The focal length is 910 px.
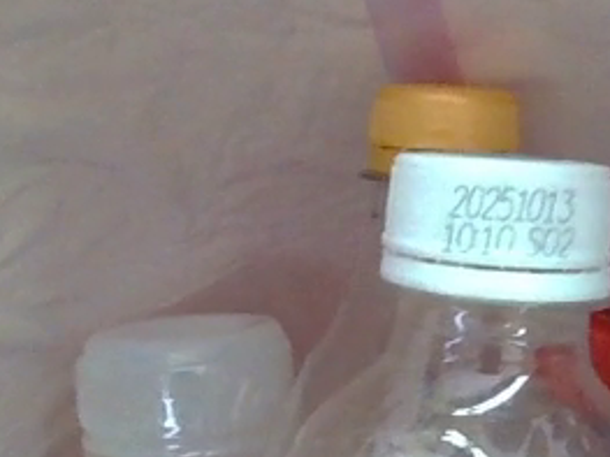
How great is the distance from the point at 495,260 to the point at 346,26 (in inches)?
3.06

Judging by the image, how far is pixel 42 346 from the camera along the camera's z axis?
23.3 cm

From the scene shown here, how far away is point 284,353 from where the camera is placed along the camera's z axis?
23.7 cm

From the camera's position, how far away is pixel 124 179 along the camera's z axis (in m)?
0.206

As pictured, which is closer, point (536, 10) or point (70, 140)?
point (536, 10)

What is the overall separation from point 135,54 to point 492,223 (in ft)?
0.297

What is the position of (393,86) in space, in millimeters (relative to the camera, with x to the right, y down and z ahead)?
(18, -28, 181)

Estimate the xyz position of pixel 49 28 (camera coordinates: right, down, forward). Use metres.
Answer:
(-0.045, -0.035, 0.163)

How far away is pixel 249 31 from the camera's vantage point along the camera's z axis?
0.574 ft

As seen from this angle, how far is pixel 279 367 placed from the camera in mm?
234

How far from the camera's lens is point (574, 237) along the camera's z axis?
4.42 inches

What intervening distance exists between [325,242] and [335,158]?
0.034 m

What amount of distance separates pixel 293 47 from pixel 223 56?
1.4cm

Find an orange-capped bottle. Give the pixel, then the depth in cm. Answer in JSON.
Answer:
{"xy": [441, 117], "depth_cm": 17.3}

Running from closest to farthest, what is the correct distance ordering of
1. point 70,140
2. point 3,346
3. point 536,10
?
point 536,10 < point 70,140 < point 3,346

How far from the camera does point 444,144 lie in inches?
6.82

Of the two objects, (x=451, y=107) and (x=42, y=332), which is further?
(x=42, y=332)

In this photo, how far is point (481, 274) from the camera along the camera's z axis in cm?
11.2
